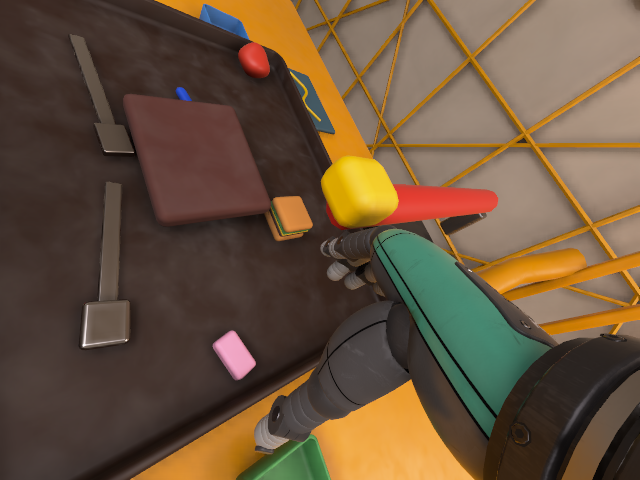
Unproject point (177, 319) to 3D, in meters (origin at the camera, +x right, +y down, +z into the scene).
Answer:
(-0.125, 0.070, 0.241)

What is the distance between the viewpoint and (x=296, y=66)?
0.606 metres

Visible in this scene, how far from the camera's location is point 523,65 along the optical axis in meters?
1.044

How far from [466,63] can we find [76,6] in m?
1.316

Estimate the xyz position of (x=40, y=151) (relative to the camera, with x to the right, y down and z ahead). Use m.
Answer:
(-0.238, -0.076, 0.235)

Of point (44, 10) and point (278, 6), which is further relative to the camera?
point (278, 6)

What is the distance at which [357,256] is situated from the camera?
167mm

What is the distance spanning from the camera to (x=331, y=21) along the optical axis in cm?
165.2

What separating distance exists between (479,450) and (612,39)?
139.3cm

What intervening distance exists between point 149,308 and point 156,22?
0.396 meters

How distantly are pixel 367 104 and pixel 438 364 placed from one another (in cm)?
170.9

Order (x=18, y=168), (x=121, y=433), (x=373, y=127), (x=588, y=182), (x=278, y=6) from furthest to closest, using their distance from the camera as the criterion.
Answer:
(x=373, y=127) → (x=588, y=182) → (x=278, y=6) → (x=18, y=168) → (x=121, y=433)

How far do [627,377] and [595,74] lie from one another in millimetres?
1344

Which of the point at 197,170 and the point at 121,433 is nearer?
the point at 121,433

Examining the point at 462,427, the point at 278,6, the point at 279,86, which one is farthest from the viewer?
the point at 278,6

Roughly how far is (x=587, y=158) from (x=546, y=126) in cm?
17.6

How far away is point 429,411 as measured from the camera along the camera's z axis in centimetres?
7.5

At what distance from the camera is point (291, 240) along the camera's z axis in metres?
0.358

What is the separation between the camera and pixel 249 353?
0.253 m

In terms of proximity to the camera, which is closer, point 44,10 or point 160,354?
point 160,354

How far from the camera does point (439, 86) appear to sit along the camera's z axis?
1239 millimetres

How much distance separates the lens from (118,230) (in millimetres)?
240

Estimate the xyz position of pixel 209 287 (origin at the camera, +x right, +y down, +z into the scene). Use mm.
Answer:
(-108, 47, 269)
